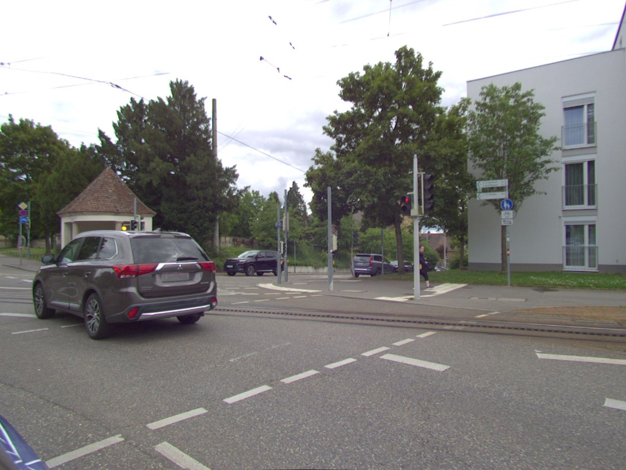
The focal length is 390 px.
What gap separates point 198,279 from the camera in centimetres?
540

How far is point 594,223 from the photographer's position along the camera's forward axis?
57.0 ft

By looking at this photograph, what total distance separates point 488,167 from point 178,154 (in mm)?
19455

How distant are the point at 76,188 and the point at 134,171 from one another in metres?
4.04

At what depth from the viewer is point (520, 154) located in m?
15.3

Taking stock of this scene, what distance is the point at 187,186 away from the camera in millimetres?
24555

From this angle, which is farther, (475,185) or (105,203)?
(105,203)

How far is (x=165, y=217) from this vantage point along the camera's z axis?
25221 millimetres

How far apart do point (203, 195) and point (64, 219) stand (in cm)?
844

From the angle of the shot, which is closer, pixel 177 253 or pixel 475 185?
pixel 177 253

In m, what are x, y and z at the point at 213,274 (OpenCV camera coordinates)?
(-1.41, 0.54, 5.56)

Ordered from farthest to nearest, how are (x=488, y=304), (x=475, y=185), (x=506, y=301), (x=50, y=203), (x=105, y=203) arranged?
(x=50, y=203) > (x=105, y=203) > (x=475, y=185) > (x=506, y=301) > (x=488, y=304)

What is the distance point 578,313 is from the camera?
28.0ft

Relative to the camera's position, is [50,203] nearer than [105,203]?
No

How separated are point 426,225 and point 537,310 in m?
20.4

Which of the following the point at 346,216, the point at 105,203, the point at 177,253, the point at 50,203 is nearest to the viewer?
the point at 177,253

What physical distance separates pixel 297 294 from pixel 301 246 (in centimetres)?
2469

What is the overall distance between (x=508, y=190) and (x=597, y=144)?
482 cm

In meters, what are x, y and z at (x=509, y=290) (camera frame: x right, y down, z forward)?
(6.93, 1.92, 13.82)

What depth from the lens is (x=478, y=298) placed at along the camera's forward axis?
40.7 ft

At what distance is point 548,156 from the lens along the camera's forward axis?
18302 millimetres

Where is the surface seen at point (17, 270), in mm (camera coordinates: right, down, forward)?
(-17711, 2097, 23326)

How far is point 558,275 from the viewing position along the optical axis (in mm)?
16455
